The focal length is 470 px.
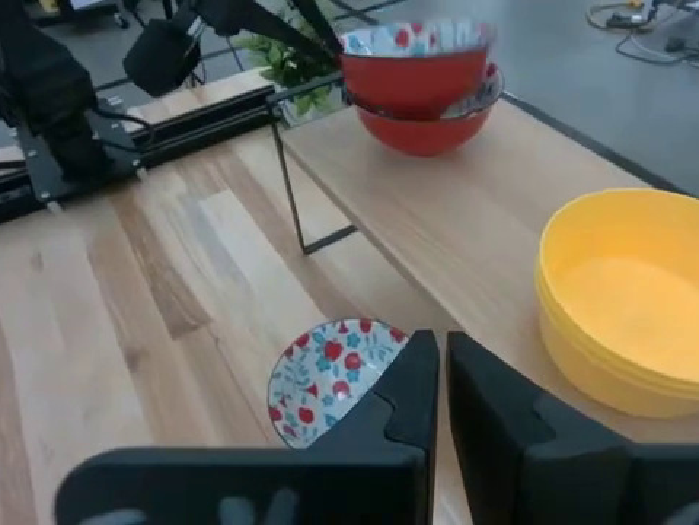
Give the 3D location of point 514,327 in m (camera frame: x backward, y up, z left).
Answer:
(-0.265, -0.038, -0.096)

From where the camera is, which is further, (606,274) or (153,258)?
(153,258)

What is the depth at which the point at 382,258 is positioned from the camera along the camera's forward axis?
1.676 feet

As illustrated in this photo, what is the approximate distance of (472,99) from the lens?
0.327m

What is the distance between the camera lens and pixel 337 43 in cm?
32.3

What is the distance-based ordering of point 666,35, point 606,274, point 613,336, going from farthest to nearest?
point 666,35
point 606,274
point 613,336

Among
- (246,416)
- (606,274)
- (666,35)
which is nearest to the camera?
(606,274)

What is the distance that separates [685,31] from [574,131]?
4.526 ft

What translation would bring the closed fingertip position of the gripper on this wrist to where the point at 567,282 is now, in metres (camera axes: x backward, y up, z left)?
(-0.143, 0.008, -0.099)

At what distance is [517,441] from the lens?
0.058 metres

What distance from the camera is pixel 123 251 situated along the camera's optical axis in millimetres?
554

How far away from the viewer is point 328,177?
37.5 cm

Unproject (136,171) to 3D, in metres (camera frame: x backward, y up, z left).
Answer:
(-0.634, 0.117, 0.273)

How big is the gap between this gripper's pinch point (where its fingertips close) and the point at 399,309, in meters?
0.358

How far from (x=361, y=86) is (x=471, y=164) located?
10.6 centimetres

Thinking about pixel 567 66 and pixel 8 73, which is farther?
pixel 567 66

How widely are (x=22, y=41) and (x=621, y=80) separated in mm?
2690

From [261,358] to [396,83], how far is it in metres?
0.268

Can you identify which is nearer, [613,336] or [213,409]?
[613,336]

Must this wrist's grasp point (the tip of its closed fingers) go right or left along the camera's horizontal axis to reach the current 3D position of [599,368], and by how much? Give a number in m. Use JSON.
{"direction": "right", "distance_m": 0.090}

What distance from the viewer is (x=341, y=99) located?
0.635m

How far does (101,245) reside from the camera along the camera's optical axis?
56.4 centimetres

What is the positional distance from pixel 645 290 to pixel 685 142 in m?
2.253

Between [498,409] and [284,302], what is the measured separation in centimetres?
42.5

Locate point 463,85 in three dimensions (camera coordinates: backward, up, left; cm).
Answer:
(-31.3, 12.0, -7.8)

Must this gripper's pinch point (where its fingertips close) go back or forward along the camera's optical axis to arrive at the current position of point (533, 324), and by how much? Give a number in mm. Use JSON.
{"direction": "forward", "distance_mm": 157}

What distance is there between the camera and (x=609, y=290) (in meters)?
0.252
